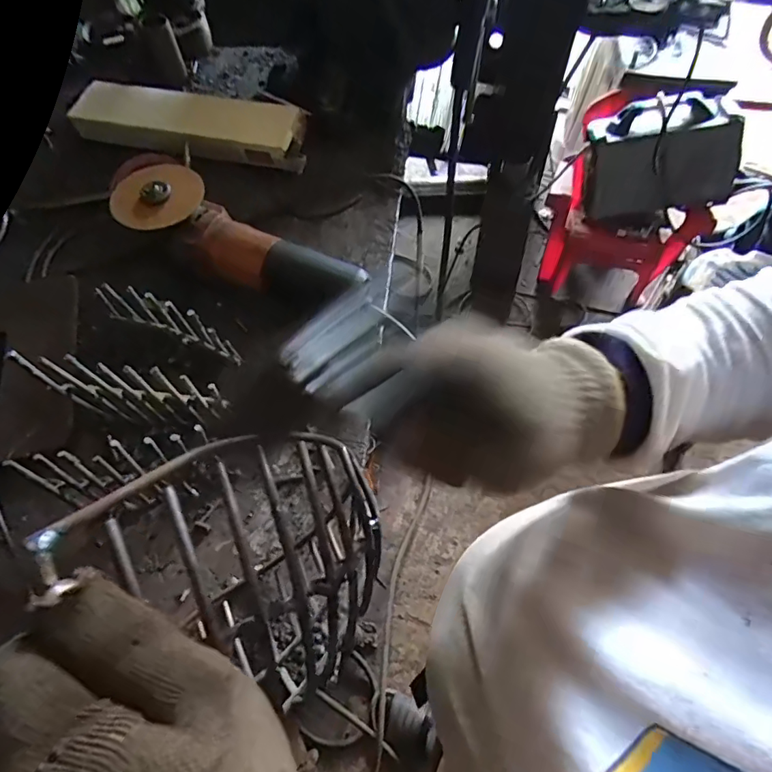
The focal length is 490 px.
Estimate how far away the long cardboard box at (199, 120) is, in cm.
64.4
